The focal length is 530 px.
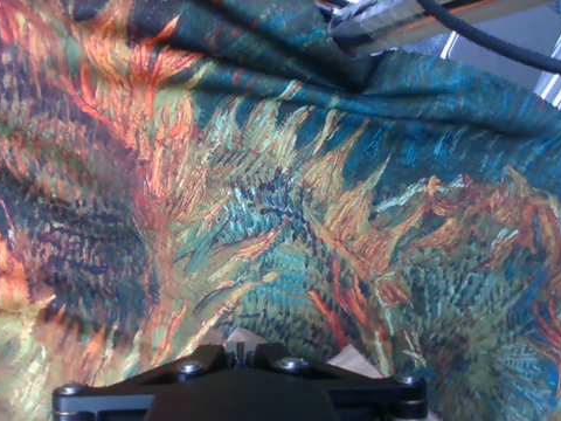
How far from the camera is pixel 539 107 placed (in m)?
0.517

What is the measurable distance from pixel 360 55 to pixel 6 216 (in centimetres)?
30.4

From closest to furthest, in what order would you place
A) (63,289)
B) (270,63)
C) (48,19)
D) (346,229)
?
(48,19) < (63,289) < (270,63) < (346,229)

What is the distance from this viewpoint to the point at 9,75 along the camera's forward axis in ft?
1.283

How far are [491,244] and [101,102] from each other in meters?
0.402

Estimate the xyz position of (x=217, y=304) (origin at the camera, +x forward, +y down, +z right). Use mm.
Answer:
(469, 84, -56)

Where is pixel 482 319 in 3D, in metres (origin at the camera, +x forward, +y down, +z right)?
(0.561, 0.112, 0.207)

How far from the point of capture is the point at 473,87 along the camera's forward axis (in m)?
0.486

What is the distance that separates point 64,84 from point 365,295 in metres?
0.328

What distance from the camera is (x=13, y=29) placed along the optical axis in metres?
0.388

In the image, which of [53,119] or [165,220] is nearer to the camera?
[53,119]

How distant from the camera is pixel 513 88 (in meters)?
0.501

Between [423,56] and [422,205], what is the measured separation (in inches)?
5.48

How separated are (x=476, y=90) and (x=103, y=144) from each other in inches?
12.98

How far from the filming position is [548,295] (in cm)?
58.4

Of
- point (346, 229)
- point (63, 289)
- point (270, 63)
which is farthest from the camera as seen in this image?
point (346, 229)

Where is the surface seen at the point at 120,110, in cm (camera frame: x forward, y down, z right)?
(42.3, -8.1, -13.0)

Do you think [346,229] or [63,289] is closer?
[63,289]

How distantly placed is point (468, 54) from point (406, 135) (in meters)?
0.089

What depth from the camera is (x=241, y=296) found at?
1.560 ft

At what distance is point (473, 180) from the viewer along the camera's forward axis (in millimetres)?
537

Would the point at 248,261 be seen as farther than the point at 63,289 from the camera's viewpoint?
Yes

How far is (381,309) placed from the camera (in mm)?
523
